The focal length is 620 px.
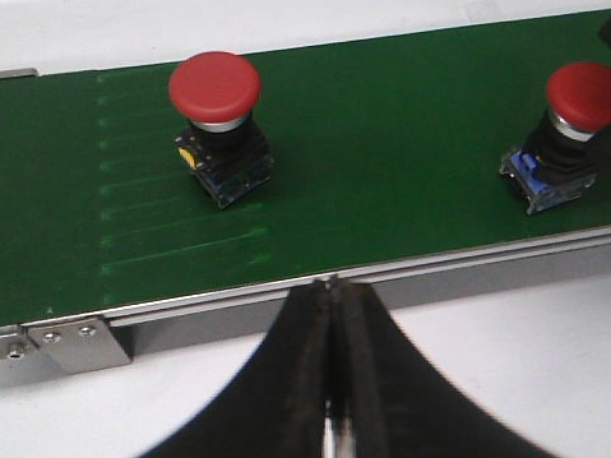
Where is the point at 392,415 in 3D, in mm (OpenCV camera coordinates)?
(10, 21, 74)

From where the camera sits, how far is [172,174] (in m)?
0.327

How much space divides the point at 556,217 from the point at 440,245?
0.063 m

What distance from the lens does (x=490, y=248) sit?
311 mm

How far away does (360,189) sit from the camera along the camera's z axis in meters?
0.325

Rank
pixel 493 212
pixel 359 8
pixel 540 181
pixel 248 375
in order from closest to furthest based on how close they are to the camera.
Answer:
pixel 248 375
pixel 540 181
pixel 493 212
pixel 359 8

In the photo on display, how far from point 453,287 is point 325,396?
0.963 feet

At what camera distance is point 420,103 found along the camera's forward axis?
1.156ft

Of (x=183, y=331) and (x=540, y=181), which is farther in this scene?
(x=183, y=331)

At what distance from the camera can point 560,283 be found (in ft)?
1.240

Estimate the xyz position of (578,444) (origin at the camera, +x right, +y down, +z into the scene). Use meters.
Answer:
(0.143, 0.112, 0.334)

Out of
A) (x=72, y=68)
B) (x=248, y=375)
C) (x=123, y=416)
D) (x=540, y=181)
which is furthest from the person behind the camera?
(x=72, y=68)

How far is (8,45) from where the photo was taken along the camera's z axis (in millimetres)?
456

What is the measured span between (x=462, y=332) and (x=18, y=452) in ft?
0.793

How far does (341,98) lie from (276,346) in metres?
0.276

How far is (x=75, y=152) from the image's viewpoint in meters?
0.333

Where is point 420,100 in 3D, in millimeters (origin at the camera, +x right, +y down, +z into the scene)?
(66, -74, 353)

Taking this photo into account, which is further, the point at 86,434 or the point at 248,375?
the point at 86,434

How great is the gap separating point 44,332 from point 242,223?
0.102 metres

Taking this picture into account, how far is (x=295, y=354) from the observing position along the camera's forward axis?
9.1cm

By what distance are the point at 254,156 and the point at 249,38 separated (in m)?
0.205

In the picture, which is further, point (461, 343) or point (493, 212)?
point (461, 343)

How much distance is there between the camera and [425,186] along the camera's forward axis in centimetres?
32.5
